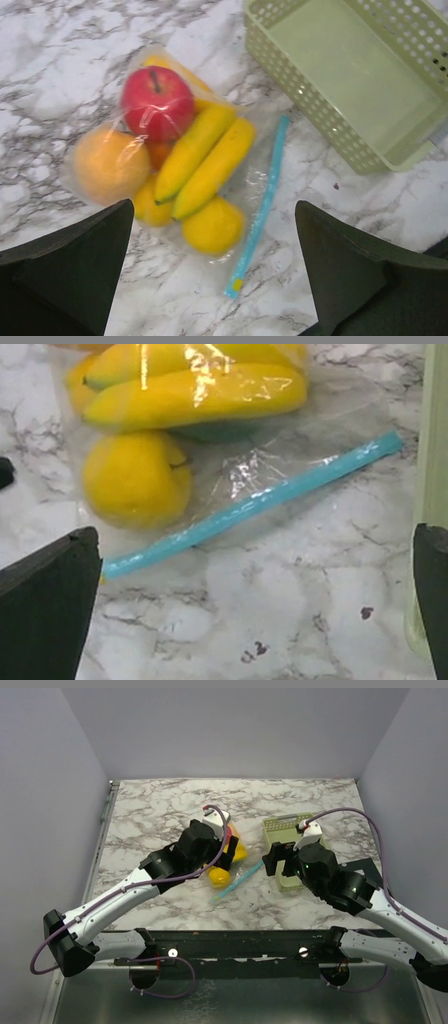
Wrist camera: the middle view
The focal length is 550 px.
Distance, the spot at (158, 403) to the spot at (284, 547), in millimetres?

Around 139 millimetres

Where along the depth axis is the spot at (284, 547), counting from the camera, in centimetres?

Around 40.2 centimetres

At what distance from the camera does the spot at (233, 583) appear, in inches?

Around 16.1 inches

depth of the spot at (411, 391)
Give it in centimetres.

Around 39.6 centimetres

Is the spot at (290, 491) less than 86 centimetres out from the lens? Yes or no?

Yes

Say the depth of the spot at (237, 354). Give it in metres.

Around 0.348 metres

